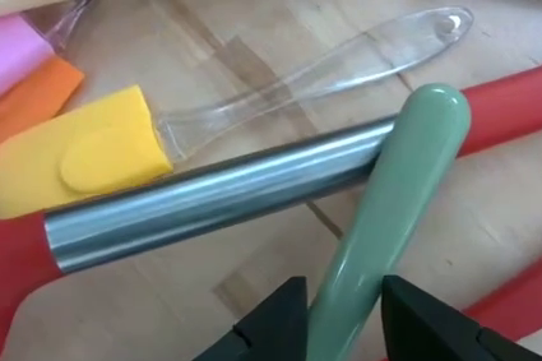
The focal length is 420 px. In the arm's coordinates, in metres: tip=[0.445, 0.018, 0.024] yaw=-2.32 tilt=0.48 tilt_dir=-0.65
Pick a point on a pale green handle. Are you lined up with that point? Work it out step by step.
Pale green handle: at (348, 300)
Where the gripper would land: (356, 300)
Offset right in the picture ≈ -0.003 m
Offset up in the picture ≈ 0.000 m
Picture right, in the arm's axes = (cos(yaw), sin(yaw)) = (cos(-2.32), sin(-2.32)) = (-0.681, -0.732)
Picture up, in the arm's axes = (-sin(yaw), cos(yaw)) = (0.732, -0.681)
Move = offset right * picture right + offset up * picture up = -0.003 * (-0.681, -0.732) + 0.000 * (0.732, -0.681) = (0.002, 0.002) m
Goal = tip + move = (0.445, 0.018) + (0.002, 0.002) = (0.447, 0.020) m
Length of the move = sqrt(0.002^2 + 0.002^2) = 0.003 m
Lined up (within 0.02 m)? 0.003 < 0.02, so yes
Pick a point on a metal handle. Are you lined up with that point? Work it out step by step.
Metal handle: at (216, 191)
Where the gripper would land: (356, 300)
Offset right in the picture ≈ -0.039 m
Offset up in the picture ≈ 0.030 m
Picture right, in the arm's axes = (cos(yaw), sin(yaw)) = (cos(-2.32), sin(-2.32)) = (-0.681, -0.732)
Picture up, in the arm's axes = (-sin(yaw), cos(yaw)) = (0.732, -0.681)
Move = offset right * picture right + offset up * picture up = -0.039 * (-0.681, -0.732) + 0.030 * (0.732, -0.681) = (0.049, 0.008) m
Goal = tip + move = (0.445, 0.018) + (0.049, 0.008) = (0.494, 0.026) m
Length of the move = sqrt(0.049^2 + 0.008^2) = 0.050 m
Lined up (within 0.02 m)? 0.050 >= 0.02, so no
